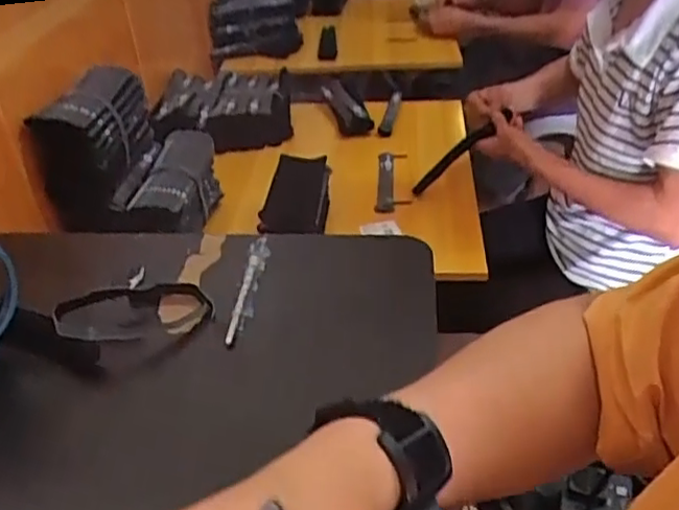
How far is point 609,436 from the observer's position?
1.130ft

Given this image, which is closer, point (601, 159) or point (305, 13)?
point (601, 159)

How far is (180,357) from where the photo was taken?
48.6cm

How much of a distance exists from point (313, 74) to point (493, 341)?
1.14 m

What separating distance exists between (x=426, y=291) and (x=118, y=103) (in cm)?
53.8

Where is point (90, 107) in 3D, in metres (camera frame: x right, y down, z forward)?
(-0.306, -0.182, 0.807)

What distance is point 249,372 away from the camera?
0.50 metres

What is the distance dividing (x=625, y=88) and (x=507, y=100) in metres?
0.25

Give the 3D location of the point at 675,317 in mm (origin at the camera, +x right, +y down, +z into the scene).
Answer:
(157, 29, 307)

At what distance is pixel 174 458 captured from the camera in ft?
1.76

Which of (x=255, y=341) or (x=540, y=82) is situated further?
(x=540, y=82)

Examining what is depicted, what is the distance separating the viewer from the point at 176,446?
1.743 ft

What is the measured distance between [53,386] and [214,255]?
0.532ft

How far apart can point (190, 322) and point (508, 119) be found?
0.68 m

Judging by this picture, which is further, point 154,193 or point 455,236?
point 455,236

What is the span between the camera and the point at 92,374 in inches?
19.06

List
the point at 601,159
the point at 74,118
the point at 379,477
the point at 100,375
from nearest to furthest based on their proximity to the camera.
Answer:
the point at 379,477
the point at 100,375
the point at 74,118
the point at 601,159

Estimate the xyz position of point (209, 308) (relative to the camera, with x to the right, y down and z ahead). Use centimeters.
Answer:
(-10.2, 4.2, 51.4)

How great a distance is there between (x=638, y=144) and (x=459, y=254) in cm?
41.3

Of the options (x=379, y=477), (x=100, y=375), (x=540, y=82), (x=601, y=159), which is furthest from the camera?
(x=540, y=82)

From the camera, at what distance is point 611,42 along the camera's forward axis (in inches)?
34.49

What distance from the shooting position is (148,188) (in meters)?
0.87

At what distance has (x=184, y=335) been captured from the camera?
0.49 metres
